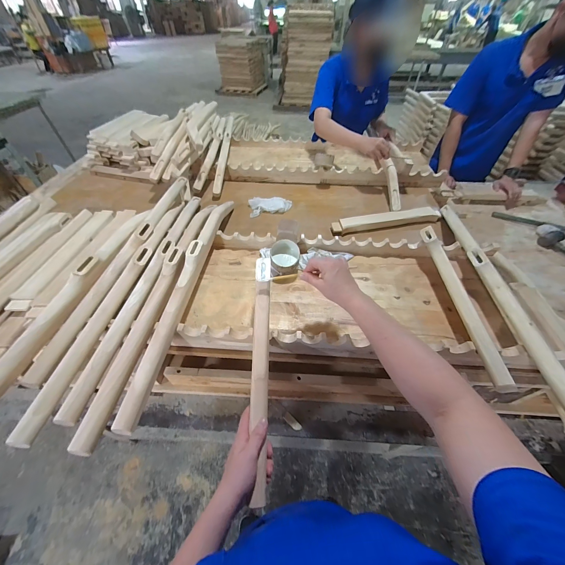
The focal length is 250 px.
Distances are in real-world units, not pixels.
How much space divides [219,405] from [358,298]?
1.550ft

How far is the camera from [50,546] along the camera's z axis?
974 millimetres

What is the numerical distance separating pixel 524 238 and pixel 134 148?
168.1 cm

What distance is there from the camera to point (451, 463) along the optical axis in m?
0.28

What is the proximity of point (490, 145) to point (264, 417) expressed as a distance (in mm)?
1613

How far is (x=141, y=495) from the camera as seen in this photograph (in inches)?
42.90

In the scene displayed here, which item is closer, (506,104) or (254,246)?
(254,246)

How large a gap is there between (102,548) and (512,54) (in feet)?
8.27

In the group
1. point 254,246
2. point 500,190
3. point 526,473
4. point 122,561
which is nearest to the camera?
point 526,473

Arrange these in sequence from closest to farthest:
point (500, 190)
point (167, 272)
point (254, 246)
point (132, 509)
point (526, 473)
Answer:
point (526, 473) → point (167, 272) → point (254, 246) → point (132, 509) → point (500, 190)

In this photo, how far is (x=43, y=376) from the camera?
0.46 m

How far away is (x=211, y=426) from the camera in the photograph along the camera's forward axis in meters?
0.62

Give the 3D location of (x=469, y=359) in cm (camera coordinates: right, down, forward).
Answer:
(39.5, 16.3, 52.4)

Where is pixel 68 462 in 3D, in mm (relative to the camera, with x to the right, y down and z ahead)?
(-1000, 839, 1162)

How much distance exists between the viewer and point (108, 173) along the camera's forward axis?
108.7cm

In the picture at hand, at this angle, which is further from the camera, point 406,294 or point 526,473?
point 406,294

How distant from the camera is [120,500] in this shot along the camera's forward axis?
1076 millimetres

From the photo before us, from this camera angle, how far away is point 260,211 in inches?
36.72

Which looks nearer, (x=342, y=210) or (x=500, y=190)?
(x=342, y=210)

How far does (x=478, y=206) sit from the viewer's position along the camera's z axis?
119.3cm

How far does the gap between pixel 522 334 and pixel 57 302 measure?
93.4 centimetres

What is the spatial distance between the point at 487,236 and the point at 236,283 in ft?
3.55

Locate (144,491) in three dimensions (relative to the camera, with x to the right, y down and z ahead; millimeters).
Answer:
(-610, 924, 1098)
